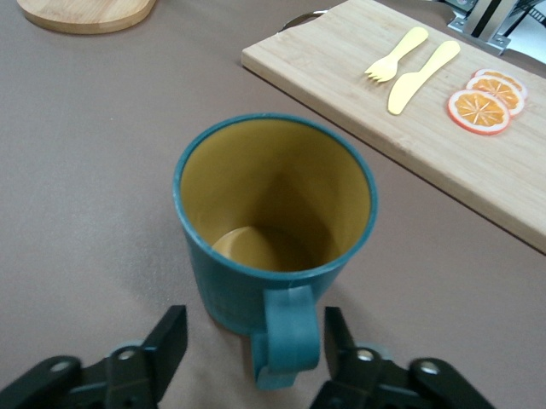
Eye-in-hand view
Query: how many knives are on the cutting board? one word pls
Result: One
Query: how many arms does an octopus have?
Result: An octopus has eight arms.
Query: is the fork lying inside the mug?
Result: No, the fork is on the wooden board.
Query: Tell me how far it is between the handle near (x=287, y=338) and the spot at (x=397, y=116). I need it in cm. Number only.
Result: 25.4
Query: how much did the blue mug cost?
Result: Can't tell from a photo.
